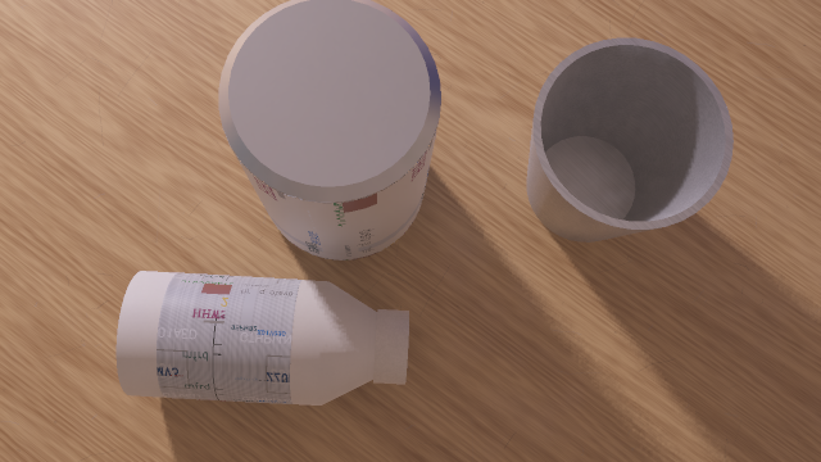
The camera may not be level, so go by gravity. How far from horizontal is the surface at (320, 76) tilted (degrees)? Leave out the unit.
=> 0
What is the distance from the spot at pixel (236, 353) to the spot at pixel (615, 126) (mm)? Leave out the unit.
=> 193
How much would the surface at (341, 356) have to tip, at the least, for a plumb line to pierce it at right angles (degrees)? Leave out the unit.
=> 34
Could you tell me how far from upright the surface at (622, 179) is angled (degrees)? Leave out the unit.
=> 90
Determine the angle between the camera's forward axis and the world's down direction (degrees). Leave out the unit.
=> 13
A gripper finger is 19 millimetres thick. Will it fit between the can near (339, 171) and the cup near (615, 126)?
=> Yes.
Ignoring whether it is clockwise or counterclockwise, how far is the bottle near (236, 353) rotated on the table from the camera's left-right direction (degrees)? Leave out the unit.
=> 3
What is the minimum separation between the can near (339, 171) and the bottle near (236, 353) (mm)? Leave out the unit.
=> 13
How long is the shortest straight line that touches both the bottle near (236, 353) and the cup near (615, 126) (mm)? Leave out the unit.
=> 71
